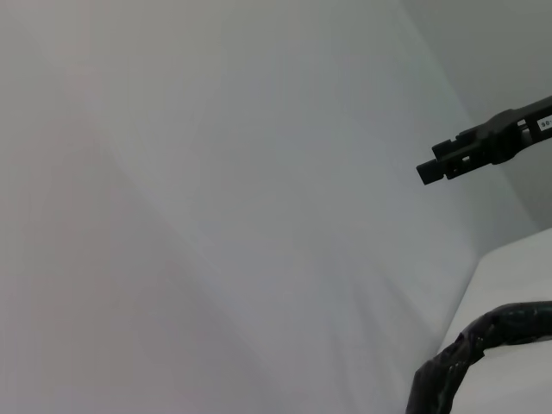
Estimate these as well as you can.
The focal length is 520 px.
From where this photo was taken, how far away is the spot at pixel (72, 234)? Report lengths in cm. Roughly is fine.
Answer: about 36 centimetres
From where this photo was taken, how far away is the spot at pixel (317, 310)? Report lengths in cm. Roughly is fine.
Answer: about 51 centimetres
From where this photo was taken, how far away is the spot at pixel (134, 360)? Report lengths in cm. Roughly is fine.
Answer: about 36 centimetres
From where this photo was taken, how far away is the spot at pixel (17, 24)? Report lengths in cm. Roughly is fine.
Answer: about 38 centimetres
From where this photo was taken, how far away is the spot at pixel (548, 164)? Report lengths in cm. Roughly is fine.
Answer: about 92 centimetres
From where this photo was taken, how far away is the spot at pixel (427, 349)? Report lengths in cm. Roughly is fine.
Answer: about 62 centimetres
